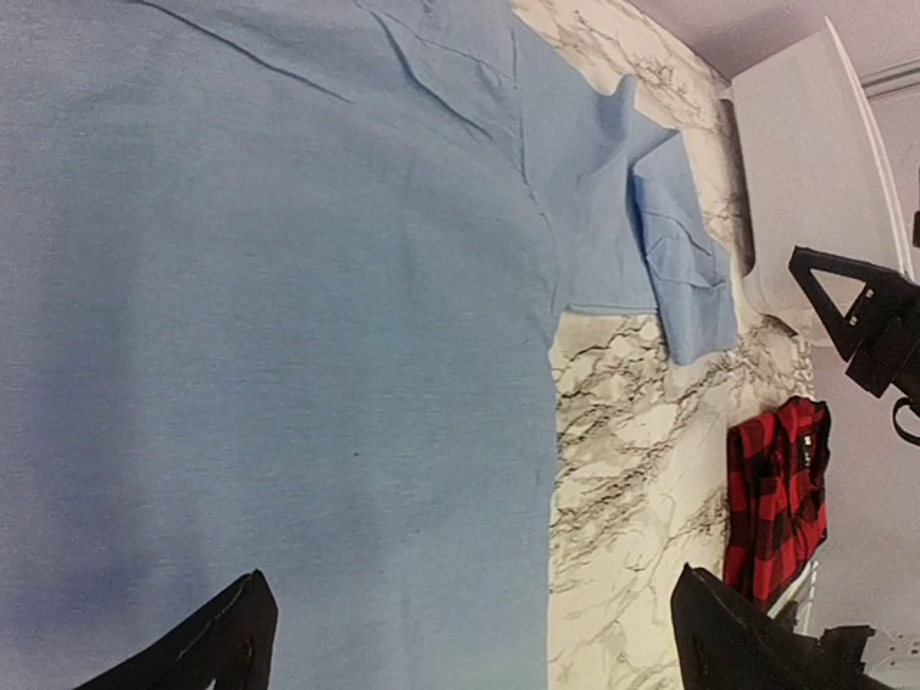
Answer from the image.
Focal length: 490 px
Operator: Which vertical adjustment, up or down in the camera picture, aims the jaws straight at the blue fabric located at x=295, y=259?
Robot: up
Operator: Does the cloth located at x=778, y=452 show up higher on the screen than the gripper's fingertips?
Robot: yes
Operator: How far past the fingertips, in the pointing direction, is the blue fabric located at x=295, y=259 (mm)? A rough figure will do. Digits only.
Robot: 124
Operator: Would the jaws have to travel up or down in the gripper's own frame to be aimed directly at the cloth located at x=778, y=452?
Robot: down
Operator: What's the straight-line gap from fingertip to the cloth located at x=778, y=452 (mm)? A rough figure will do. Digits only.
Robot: 432
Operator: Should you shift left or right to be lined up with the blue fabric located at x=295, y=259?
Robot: left
